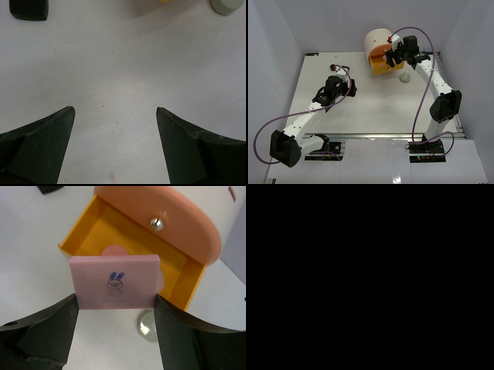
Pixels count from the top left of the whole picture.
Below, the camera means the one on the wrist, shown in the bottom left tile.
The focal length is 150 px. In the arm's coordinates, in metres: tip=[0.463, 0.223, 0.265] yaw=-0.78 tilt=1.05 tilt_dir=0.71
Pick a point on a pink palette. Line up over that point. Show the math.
Pink palette: at (115, 282)
Spot straight below the gripper: (116, 296)
Offset right in the image ≈ -0.003 m
Offset up in the image ≈ 0.011 m
Image right, in the arm's axes = (cos(yaw), sin(yaw)) = (cos(-0.78), sin(-0.78)) = (0.711, -0.703)
Image up, in the arm's axes = (-sin(yaw), cos(yaw)) = (0.703, 0.711)
Move = offset right × image right + offset up × image up = -0.003 × (0.711, -0.703) + 0.011 × (0.703, 0.711) = (0.006, 0.010) m
New position = tip + move = (0.463, 0.223) + (0.006, 0.010) = (0.469, 0.233) m
Length of the move = √(0.006² + 0.010²) = 0.012 m
Lined up to begin with (within 0.02 m)? 0.012 < 0.02, so yes
